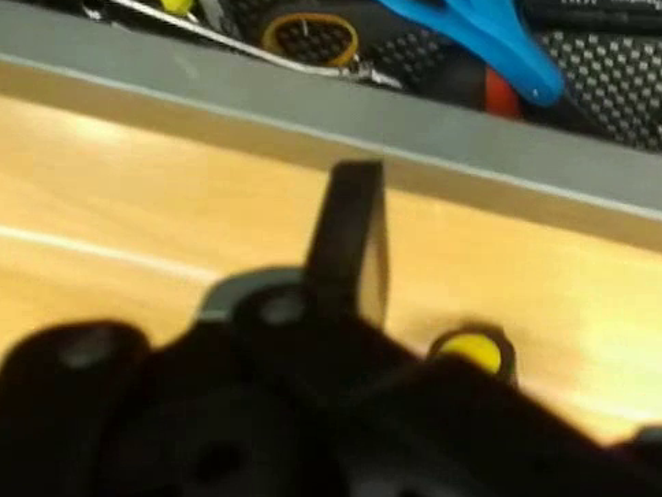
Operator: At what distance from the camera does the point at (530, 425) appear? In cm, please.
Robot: The camera is 8.6 centimeters from the point at (530, 425).
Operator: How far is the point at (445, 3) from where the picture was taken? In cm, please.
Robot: That's 43.0 centimeters.
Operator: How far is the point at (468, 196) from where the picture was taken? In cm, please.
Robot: Close to 34.2 centimeters.
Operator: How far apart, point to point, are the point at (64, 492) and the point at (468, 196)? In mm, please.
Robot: Roughly 264 millimeters in a straight line.
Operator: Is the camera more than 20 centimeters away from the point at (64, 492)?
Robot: no
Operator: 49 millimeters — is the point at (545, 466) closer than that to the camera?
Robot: no
